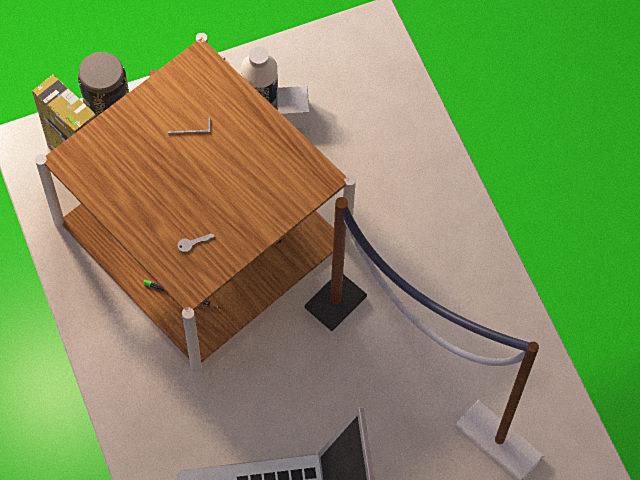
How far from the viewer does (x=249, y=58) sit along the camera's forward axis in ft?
8.03

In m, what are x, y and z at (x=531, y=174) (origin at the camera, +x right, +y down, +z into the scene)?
(0.447, -0.138, 3.443)

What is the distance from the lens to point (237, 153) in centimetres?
228.3

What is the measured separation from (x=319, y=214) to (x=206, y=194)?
0.856 feet

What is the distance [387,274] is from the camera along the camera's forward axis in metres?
2.16

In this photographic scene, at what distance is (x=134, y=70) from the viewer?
11.605ft

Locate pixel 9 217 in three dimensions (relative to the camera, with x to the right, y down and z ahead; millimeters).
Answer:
(-645, -47, 3381)

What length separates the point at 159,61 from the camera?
3.55m

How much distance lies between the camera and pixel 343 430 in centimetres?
219.7

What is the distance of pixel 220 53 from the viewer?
2.59m

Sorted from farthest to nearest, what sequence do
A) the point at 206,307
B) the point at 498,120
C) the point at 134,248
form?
1. the point at 498,120
2. the point at 206,307
3. the point at 134,248

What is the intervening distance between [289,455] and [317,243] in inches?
13.03

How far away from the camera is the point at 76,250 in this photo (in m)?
2.44

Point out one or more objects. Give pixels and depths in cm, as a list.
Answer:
- key (189, 244): 221.9 cm
- jar (102, 81): 242.7 cm

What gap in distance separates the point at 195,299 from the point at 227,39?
1482 mm

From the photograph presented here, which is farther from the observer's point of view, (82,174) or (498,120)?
(498,120)

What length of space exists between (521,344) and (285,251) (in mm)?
541

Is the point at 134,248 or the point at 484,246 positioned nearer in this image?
the point at 134,248
